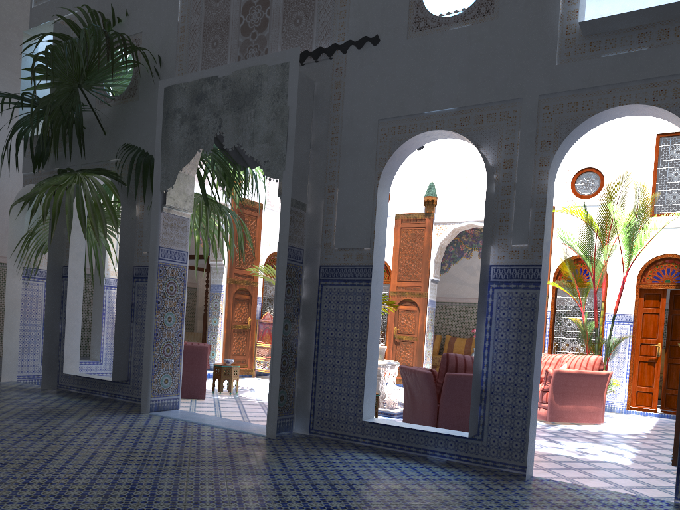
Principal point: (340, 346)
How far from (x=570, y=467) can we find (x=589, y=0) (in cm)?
637

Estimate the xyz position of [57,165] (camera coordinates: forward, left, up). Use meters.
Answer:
(5.28, 2.56, 1.65)

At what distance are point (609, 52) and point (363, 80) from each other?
55.3 inches

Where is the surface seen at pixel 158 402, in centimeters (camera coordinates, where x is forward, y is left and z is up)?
(427, 133, -40)

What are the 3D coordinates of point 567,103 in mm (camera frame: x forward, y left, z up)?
(2979, -1165, 1244)

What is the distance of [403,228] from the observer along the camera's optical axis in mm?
8458

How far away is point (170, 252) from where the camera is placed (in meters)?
4.27

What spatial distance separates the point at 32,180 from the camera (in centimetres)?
549

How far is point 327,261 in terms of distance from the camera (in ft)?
12.3

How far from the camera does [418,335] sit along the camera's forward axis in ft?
27.4

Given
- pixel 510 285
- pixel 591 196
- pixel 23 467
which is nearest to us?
pixel 23 467

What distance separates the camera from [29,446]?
9.76 feet

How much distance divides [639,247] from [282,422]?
4.49 meters

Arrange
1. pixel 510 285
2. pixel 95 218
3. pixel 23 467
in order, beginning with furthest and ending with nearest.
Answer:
pixel 95 218 → pixel 510 285 → pixel 23 467

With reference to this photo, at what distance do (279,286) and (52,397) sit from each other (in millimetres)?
2382

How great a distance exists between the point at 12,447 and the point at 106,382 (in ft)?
6.59

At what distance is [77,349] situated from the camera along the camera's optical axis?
5066 millimetres

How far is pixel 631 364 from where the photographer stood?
6.96 metres

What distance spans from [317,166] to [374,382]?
57.8 inches

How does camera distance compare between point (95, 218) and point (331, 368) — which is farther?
point (95, 218)

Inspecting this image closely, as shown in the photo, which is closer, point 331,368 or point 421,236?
point 331,368

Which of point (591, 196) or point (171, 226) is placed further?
point (591, 196)

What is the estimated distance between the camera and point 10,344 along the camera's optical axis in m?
5.53
